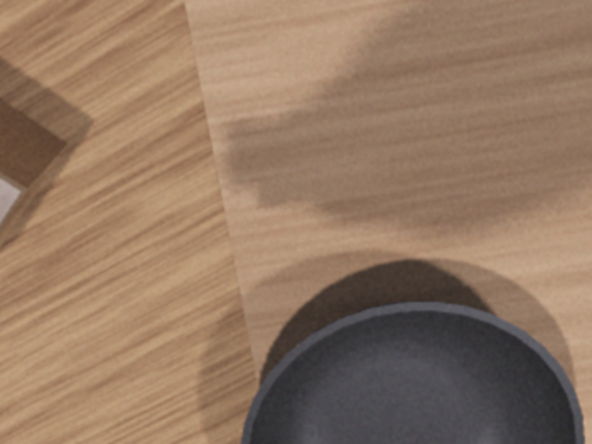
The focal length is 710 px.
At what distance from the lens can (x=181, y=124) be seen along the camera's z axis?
0.766 ft

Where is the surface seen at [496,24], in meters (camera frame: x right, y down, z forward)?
(0.064, -0.063, 0.230)

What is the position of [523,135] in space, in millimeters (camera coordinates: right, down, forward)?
(75, -29, 244)

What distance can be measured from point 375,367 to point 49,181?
0.13 meters

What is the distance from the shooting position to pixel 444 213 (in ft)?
0.83

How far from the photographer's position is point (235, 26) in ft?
0.73

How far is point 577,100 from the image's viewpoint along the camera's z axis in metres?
0.24

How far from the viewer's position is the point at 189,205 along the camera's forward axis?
24.4 centimetres

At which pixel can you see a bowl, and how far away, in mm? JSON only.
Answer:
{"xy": [414, 441], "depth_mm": 280}

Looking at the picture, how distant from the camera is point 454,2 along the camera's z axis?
226 millimetres

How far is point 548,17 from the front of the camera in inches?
9.08

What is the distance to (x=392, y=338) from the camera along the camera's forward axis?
10.33 inches

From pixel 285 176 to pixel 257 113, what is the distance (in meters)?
0.02
